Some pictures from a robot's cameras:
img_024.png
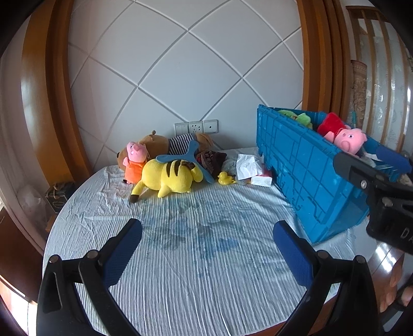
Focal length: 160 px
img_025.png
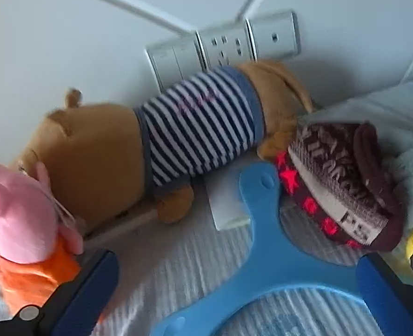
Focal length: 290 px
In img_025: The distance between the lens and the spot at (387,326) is 7.4 centimetres.
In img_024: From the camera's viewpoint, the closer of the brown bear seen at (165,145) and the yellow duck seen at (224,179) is the yellow duck.
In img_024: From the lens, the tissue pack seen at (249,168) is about 63.8 centimetres away.
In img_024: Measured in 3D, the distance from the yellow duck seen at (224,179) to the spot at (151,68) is 70.8 centimetres.
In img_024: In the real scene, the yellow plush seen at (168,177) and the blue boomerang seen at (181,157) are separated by 12.3 centimetres, point to point.
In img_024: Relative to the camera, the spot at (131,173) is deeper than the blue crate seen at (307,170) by 32.0 centimetres.
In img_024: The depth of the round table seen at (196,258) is 40.2 centimetres.
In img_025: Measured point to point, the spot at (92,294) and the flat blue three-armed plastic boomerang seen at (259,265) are 21.9 centimetres apart.
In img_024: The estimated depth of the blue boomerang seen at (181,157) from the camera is 67.5 centimetres.
